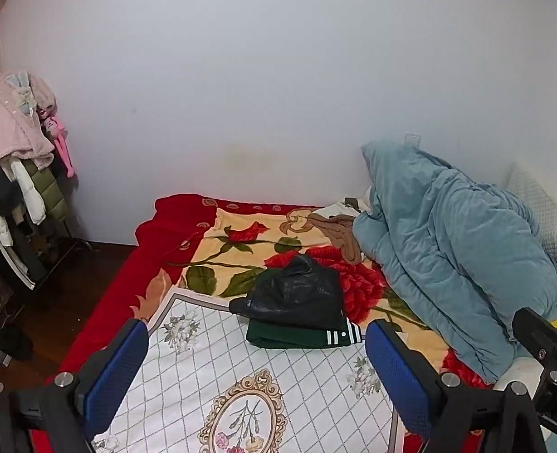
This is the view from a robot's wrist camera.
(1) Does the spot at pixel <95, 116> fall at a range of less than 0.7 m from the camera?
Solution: No.
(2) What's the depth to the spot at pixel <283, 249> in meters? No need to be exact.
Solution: Approx. 1.20 m.
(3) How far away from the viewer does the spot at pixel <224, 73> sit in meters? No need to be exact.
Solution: Approx. 1.14 m.
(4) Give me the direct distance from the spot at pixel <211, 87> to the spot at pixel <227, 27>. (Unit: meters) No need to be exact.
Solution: Approx. 0.31 m.
